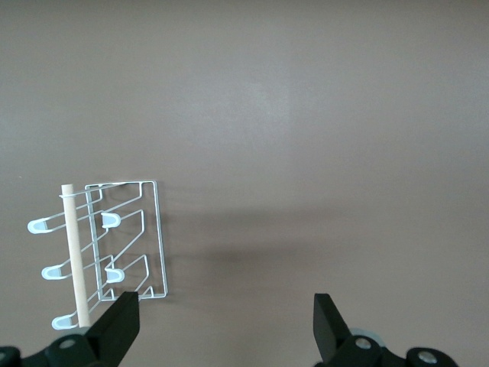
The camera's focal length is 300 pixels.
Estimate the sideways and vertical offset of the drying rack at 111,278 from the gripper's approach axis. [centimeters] left: 18.8 centimeters, then down: 9.4 centimeters
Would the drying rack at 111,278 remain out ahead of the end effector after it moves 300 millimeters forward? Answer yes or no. no
